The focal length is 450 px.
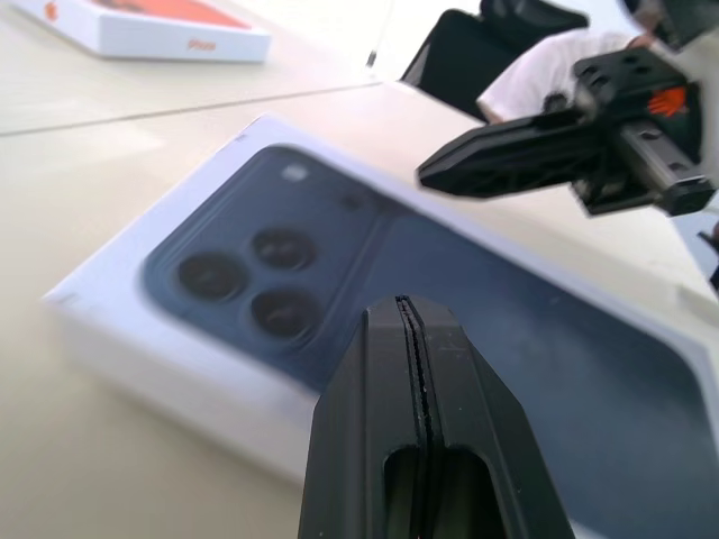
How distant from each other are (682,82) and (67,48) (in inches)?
14.03

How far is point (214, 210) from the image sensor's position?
5.10 inches

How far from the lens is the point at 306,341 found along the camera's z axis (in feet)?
0.364

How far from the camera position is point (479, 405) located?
0.063 metres

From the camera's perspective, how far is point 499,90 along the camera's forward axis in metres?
0.899

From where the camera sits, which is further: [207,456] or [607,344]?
[607,344]

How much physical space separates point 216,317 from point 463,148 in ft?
0.432

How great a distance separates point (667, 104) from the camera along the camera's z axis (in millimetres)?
164

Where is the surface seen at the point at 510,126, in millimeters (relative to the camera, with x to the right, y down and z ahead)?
(65, -61, 187)

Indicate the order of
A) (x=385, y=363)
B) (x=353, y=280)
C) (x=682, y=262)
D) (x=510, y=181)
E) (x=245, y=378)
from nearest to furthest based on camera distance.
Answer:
(x=385, y=363) → (x=245, y=378) → (x=353, y=280) → (x=510, y=181) → (x=682, y=262)

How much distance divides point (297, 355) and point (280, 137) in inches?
3.93

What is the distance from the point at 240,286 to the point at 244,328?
1.3 centimetres

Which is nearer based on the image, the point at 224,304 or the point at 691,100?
the point at 224,304

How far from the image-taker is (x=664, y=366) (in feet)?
0.527

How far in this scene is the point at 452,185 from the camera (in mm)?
196

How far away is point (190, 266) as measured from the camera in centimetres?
11.4

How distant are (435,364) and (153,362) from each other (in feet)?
0.216

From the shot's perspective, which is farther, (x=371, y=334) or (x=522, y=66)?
(x=522, y=66)

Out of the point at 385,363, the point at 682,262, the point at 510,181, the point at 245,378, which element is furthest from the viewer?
the point at 682,262

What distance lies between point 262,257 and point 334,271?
0.069 ft

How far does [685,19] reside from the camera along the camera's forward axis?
154 mm

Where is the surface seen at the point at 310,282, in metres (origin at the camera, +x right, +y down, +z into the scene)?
(-0.013, 0.004, 0.125)

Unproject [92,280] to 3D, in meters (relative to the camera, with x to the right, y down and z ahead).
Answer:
(-0.063, 0.003, 0.104)
